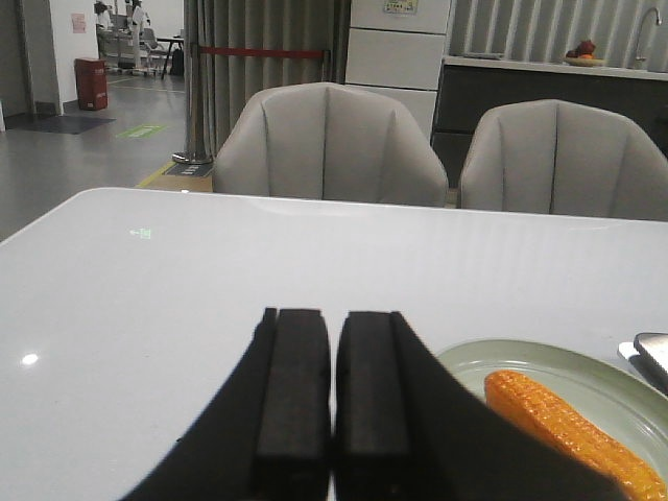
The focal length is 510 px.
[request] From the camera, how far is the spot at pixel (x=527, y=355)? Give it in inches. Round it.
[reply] 17 inches.
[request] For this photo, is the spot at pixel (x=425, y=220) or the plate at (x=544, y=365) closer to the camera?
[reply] The plate at (x=544, y=365).
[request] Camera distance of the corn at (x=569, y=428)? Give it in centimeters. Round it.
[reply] 32 centimeters.
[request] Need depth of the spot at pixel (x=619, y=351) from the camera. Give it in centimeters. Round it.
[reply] 45 centimeters.
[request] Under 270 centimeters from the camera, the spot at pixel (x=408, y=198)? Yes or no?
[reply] Yes.
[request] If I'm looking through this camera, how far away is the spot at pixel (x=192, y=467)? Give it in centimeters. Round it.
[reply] 7 centimeters.
